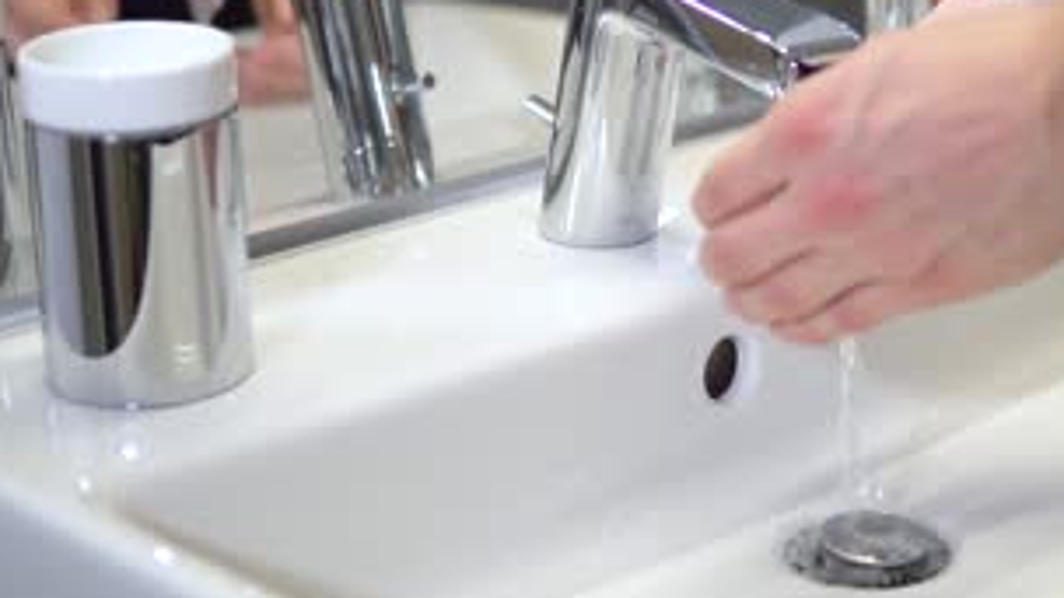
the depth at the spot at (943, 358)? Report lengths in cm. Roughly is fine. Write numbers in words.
one hundred thirty-six centimetres
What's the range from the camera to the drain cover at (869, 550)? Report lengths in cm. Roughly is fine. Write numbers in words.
one hundred twenty-five centimetres
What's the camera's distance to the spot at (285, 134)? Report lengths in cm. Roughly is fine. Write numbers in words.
one hundred thirty-four centimetres
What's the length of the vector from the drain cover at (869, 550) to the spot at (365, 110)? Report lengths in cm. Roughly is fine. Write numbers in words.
twenty-nine centimetres
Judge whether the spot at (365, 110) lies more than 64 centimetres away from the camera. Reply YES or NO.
YES
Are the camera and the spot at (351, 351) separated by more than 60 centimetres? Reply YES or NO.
YES
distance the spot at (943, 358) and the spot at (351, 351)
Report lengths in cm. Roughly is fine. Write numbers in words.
twenty-eight centimetres
